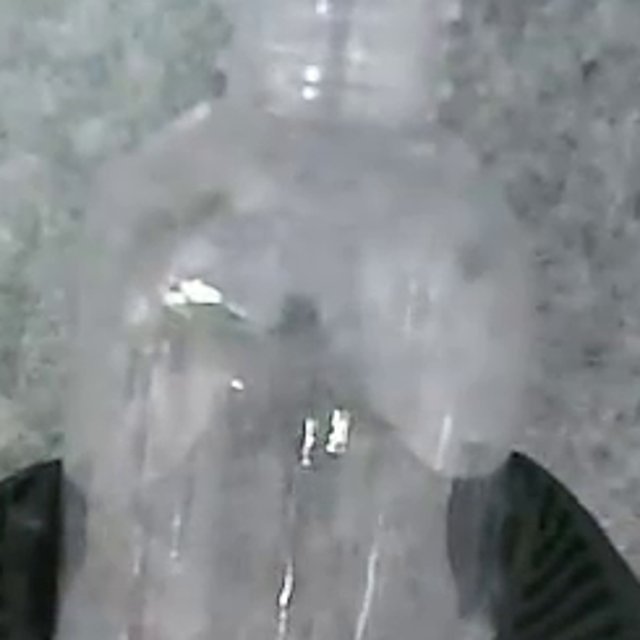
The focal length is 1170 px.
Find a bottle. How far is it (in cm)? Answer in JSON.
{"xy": [304, 312], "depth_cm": 11.4}
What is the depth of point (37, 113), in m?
0.121
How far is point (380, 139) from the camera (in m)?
0.111
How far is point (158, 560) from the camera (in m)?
0.120
